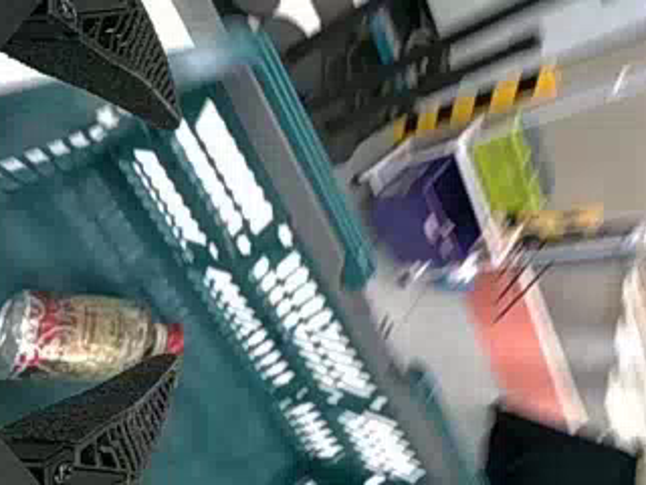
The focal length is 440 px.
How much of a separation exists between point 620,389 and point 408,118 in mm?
2456

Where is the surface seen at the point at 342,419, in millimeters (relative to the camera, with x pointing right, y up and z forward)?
(19, -173, 427)

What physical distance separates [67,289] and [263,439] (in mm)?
266

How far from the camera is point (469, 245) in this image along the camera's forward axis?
1.792 meters

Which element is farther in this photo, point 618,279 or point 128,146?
point 618,279

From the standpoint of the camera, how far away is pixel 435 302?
2472mm

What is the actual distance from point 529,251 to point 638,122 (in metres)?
0.691

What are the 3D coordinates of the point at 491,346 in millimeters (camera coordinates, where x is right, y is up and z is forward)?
(1128, -696, 2845)

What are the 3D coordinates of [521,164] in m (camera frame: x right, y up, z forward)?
(0.739, 0.289, 1.570)

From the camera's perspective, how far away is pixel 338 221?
292 mm

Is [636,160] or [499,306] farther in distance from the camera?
[499,306]

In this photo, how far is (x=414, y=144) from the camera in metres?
2.070

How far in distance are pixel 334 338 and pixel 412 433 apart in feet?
0.353

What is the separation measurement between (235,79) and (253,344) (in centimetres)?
27.8

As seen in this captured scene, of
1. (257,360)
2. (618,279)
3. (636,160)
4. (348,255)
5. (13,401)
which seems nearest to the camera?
(348,255)

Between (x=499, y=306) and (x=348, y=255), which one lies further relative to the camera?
(x=499, y=306)

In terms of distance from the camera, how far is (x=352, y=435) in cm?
43.0

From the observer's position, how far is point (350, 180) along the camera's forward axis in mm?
2077

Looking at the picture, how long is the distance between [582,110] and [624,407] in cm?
239.8

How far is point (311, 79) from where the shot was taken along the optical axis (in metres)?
1.733

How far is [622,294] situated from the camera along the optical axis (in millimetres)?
2658

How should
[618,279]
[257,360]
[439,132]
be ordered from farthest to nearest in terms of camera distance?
[618,279]
[439,132]
[257,360]

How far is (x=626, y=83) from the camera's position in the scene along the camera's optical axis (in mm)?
1339
